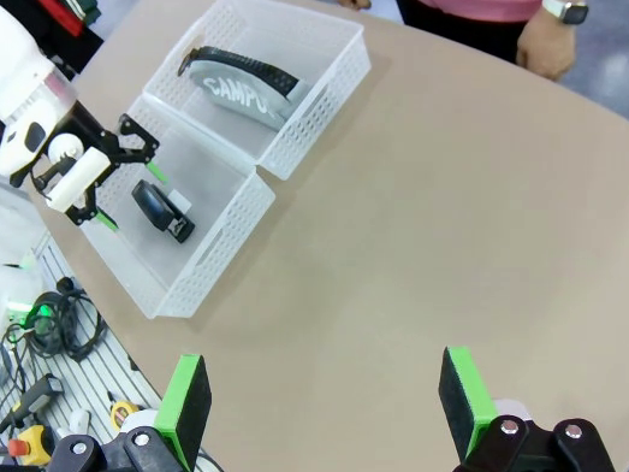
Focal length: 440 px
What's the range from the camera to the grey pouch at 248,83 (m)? 0.523
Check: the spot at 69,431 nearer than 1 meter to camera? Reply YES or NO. YES
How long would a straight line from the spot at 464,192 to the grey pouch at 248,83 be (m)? 0.293
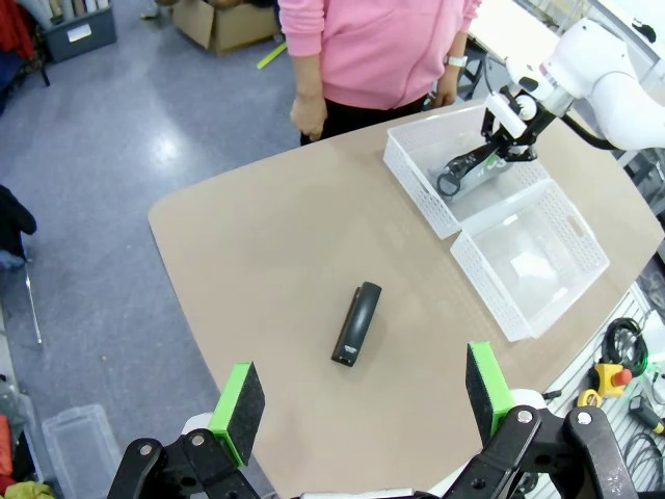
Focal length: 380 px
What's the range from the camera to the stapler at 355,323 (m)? 0.510
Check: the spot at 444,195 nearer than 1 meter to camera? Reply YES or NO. YES
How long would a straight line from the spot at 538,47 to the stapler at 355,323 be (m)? 1.305
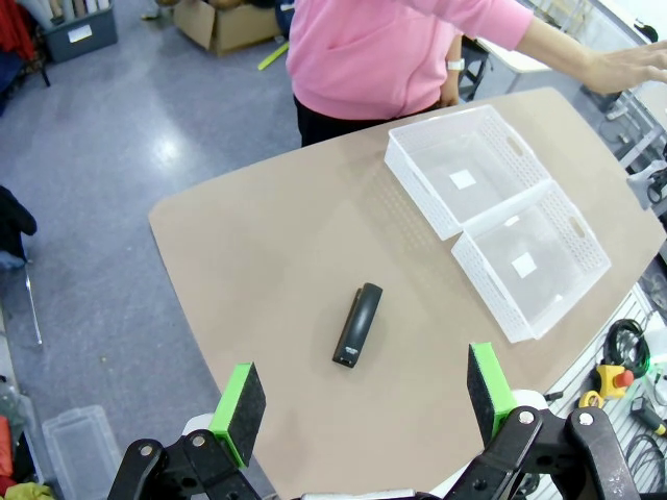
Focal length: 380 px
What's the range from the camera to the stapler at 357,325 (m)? 0.510
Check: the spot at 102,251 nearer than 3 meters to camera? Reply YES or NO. YES
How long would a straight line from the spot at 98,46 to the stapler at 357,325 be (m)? 2.725
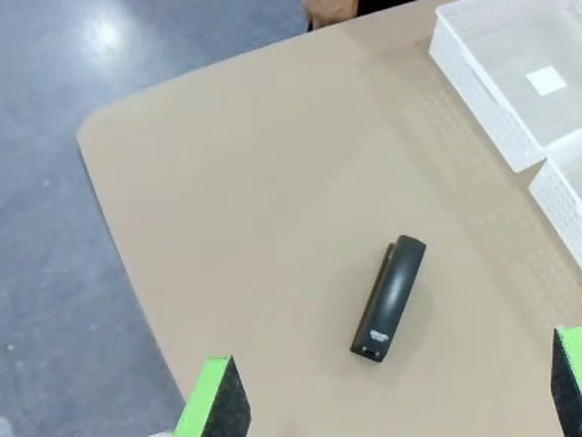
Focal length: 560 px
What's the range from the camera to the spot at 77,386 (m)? 1.332
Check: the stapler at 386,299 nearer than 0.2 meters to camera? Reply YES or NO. NO
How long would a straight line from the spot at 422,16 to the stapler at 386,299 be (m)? 0.401
